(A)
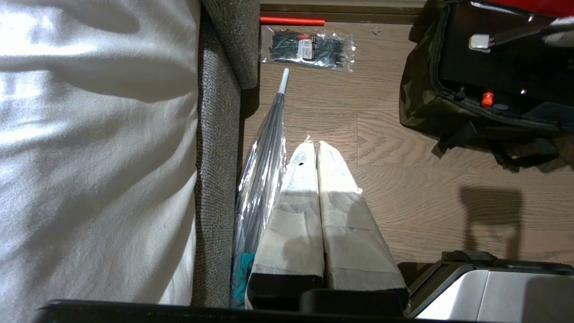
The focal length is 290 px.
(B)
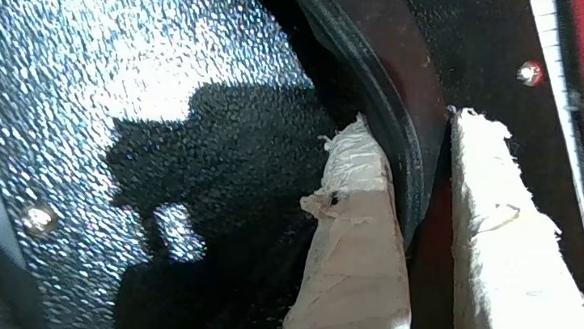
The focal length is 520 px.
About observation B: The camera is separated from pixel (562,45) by twenty-one centimetres.
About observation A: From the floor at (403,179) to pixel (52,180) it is sixty-four centimetres.
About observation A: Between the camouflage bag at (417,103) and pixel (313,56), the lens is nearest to the camouflage bag at (417,103).
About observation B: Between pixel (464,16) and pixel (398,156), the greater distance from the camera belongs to pixel (464,16).
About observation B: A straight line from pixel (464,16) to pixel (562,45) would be five centimetres long.
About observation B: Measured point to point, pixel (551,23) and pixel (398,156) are fifteen centimetres apart.
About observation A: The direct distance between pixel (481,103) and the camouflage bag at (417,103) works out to twelve centimetres.
